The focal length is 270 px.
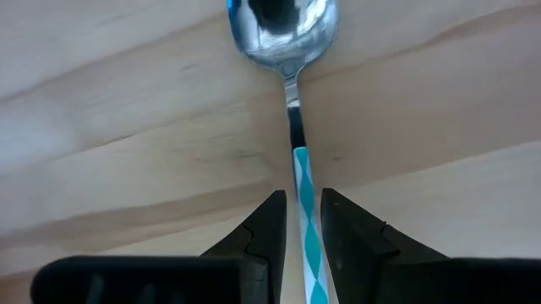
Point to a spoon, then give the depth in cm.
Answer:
(286, 34), 9.5 cm

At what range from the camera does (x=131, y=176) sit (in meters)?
0.120

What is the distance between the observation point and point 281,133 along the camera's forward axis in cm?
11.3

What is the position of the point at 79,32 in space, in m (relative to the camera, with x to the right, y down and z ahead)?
(-0.075, -0.047, 0.105)

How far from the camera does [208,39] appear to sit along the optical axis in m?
0.104

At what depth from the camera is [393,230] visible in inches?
2.79

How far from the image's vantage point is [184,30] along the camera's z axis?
10.4 centimetres

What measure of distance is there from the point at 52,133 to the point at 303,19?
11.4 centimetres

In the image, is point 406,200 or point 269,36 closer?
point 269,36

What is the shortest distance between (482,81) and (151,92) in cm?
13.0

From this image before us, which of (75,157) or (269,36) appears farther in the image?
(75,157)

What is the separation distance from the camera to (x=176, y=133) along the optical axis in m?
0.115

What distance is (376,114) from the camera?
110mm

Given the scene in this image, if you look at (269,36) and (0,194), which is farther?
(0,194)

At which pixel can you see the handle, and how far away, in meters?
(304, 207), 0.116 meters

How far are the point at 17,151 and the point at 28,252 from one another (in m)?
0.052

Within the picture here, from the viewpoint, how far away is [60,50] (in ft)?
0.351

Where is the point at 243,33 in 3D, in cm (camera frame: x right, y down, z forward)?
(-1.0, -4.3, 9.7)

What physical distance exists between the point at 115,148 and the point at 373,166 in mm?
111
